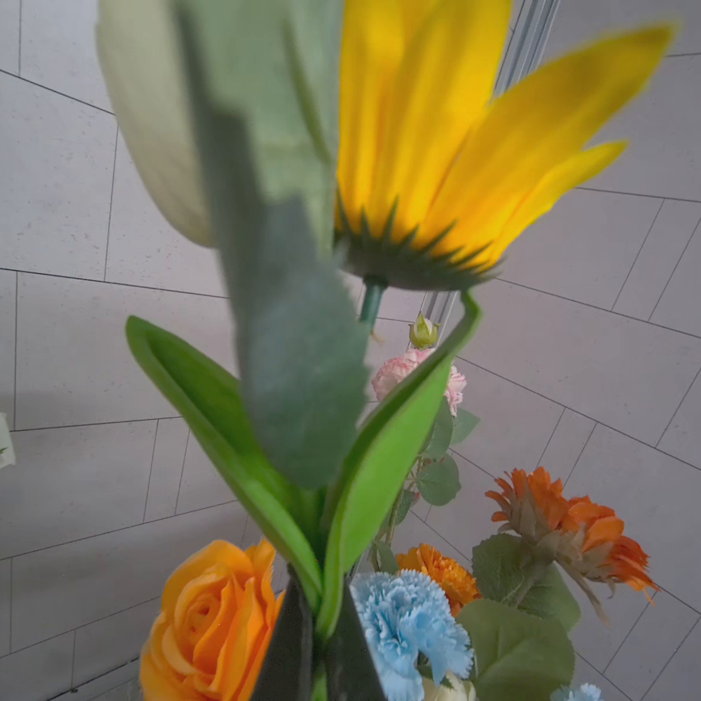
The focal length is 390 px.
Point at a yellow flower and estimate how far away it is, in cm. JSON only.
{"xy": [219, 607], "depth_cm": 17.5}
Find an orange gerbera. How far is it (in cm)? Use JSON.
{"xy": [570, 531], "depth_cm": 23.0}
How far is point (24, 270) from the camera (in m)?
0.296
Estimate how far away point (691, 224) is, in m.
0.414
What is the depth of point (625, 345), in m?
0.458
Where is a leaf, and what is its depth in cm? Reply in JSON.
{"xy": [520, 644], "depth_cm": 23.0}
